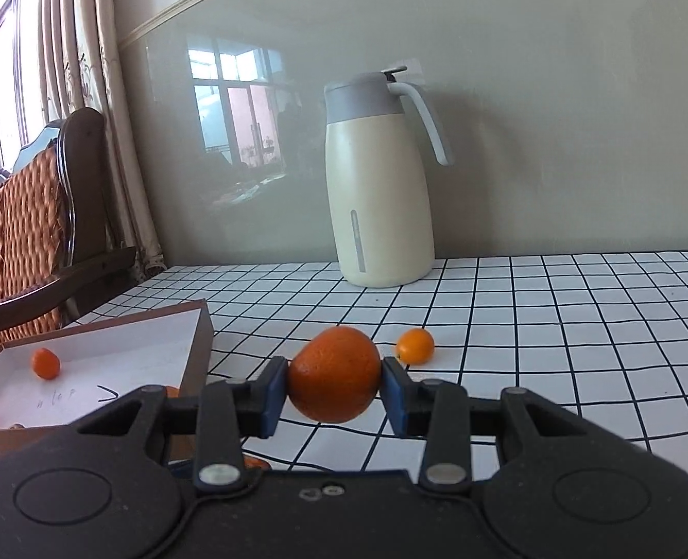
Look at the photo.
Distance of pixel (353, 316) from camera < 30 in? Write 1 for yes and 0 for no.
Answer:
1
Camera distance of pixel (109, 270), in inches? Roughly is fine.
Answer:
About 27 in
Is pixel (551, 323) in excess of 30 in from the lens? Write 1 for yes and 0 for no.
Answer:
0
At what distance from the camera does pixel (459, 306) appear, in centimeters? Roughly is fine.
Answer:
About 41 cm
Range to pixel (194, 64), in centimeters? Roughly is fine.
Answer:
About 63 cm
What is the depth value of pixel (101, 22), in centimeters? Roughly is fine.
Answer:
About 60 cm
